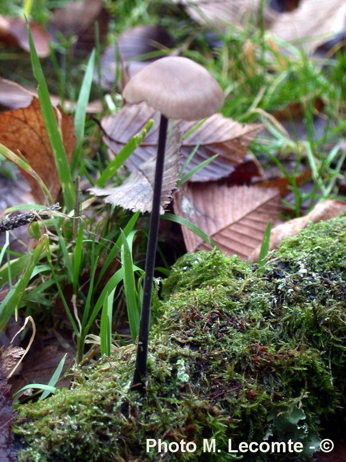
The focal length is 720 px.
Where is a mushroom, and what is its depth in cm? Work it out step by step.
Location: (175, 103)
Edges: (135, 388), (177, 56)
Size in pixels = √((177 − 135)² + (388 − 56)²) = 335 px
Actual size ≈ 9.1 cm
Distance = focal length × actual size / size in pixels = 720 × 9.1 / 335 = 19.6 cm
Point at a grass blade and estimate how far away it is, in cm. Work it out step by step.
Location: (52, 128)
Edges: (26, 22), (72, 207)
Size in pixels = √((72 − 26)² + (207 − 22)²) = 191 px
Actual size ≈ 7.5 cm
Distance = focal length × actual size / size in pixels = 720 × 7.5 / 191 = 28.3 cm
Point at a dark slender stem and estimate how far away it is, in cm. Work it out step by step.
Location: (151, 263)
Edges: (137, 390), (164, 117)
Size in pixels = √((164 − 137)² + (390 − 117)²) = 274 px
Actual size ≈ 7.9 cm
Distance = focal length × actual size / size in pixels = 720 × 7.9 / 274 = 20.8 cm
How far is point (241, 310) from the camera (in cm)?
24.0
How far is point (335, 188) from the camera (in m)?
0.368
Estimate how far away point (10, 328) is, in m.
0.271
